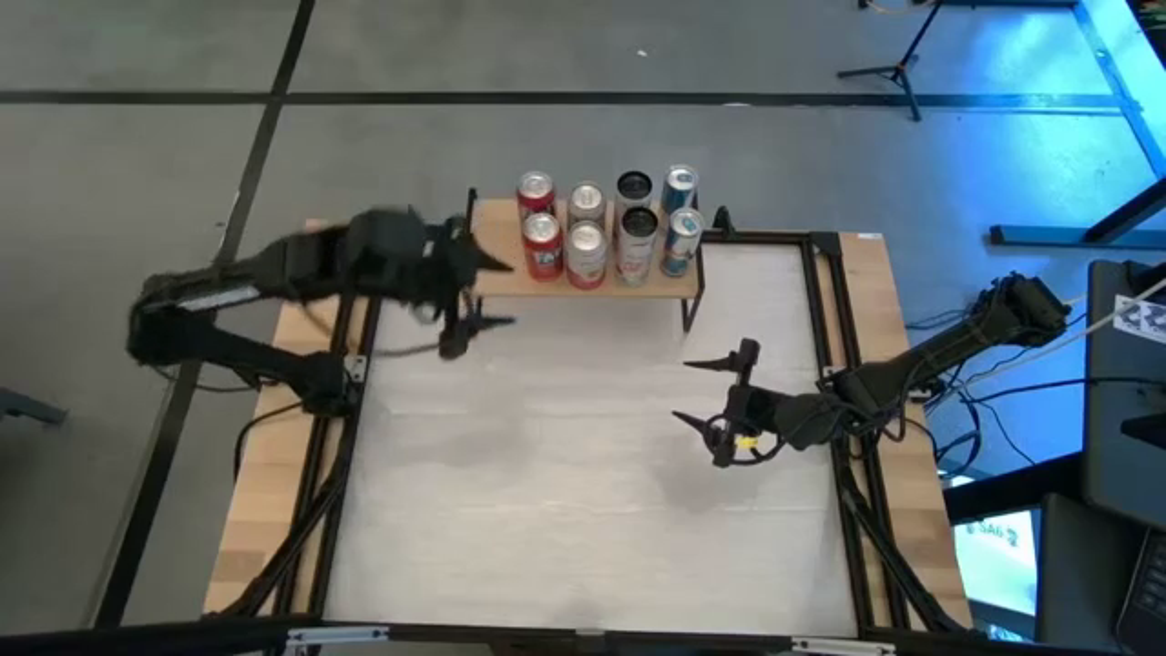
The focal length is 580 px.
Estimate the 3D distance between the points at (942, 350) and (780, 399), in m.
0.20
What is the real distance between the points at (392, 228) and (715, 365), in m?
0.47
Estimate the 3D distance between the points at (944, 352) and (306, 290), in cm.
75.1
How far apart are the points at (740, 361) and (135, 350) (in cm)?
76.5
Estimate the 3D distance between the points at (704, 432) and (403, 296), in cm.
44.3
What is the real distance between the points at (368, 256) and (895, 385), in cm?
64.5
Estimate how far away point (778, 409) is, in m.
0.77
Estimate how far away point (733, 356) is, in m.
0.81
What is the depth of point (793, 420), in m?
0.69
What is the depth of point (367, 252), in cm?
60.7
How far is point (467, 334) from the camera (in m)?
0.69
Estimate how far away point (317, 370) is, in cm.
90.4
